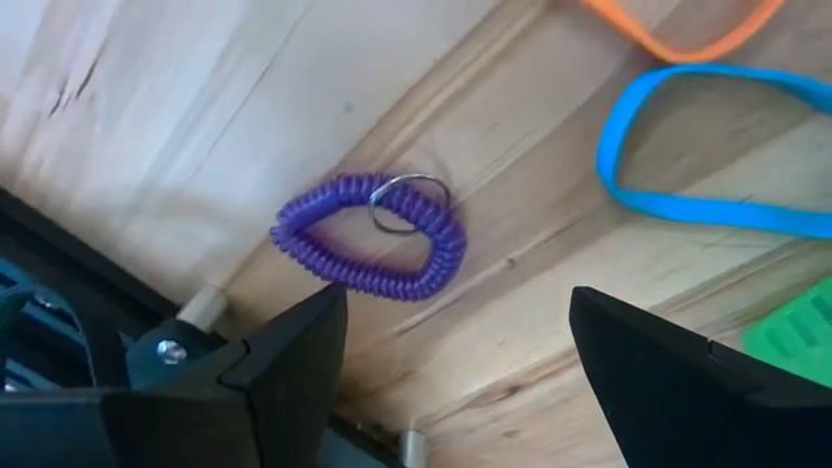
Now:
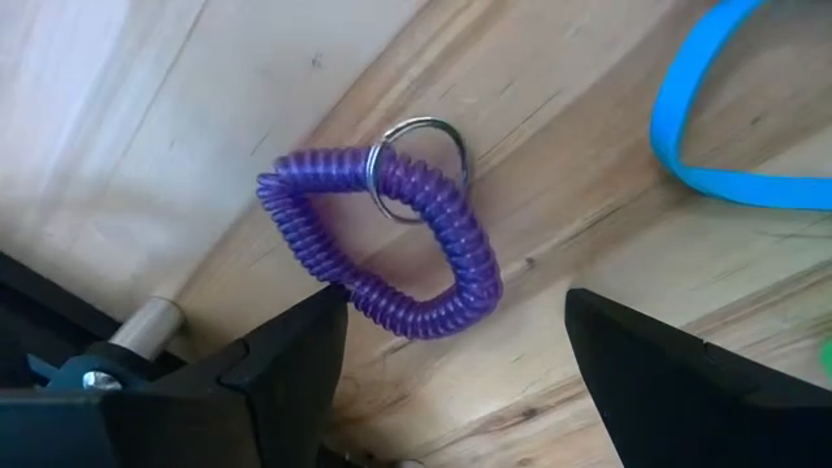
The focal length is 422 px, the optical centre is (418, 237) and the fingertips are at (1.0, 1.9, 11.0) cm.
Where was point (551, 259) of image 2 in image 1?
[527, 260]
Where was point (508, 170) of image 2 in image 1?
[491, 191]
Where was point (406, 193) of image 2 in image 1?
[403, 207]
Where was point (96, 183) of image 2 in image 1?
[170, 195]
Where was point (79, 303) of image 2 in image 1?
[147, 290]
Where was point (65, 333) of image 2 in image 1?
[137, 315]
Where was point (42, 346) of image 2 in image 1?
[122, 324]
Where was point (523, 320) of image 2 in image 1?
[505, 310]
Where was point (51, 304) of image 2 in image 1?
[128, 290]
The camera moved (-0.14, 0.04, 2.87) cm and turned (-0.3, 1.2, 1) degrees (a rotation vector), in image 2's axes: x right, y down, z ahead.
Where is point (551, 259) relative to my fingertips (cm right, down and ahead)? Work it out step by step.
In image 1: (527, 260)
Lens distortion: small
Without the rotation = (527, 260) rotated by (0.3, -1.2, -1) degrees = (518, 256)
Disparity in x = 518 - 551 = -33 px
Pixels from centre = 518 - 418 = 100 px
Depth = (focal length × move right - pixels from centre × move ahead) / disparity = (422 × (-0.14) - 100 × 2.87) / (-33) = (-59.08 - 287) / (-33) = -346.08 / (-33) = 10.5 cm
Right of the camera = (x - centre x) × depth / focal length = (551 - 418) × 10.5 / 422 = 3.3 cm
Down from the camera = (y - centre y) × depth / focal length = (259 - 237) × 10.5 / 422 = 0.5 cm
Offset = (right, down, depth) - fingertips = (3.3, 0.5, 10.5) - (1.0, 1.9, 11.0) = (2.3, -1.4, -0.5) cm
If I closed now, would that point be between the fingertips? maybe
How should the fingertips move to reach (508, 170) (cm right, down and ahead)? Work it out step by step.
In image 1: (491, 191)
Lens distortion: small
Without the rotation = (491, 191) rotated by (0.3, -1.2, -1) degrees = (481, 188)
Disparity in x = 481 - 508 = -27 px
Pixels from centre = 481 - 418 = 63 px
Depth = (focal length × move right - pixels from centre × move ahead) / disparity = (422 × (-0.14) - 63 × 2.87) / (-27) = (-59.08 - 180.81) / (-27) = -239.89 / (-27) = 8.9 cm
Right of the camera = (x - centre x) × depth / focal length = (508 - 418) × 8.9 / 422 = 1.9 cm
Down from the camera = (y - centre y) × depth / focal length = (170 - 237) × 8.9 / 422 = -1.4 cm
Offset = (right, down, depth) - fingertips = (1.9, -1.4, 8.9) - (1.0, 1.9, 11.0) = (0.9, -3.3, -2.1) cm
If I closed now, would that point be between the fingertips? no
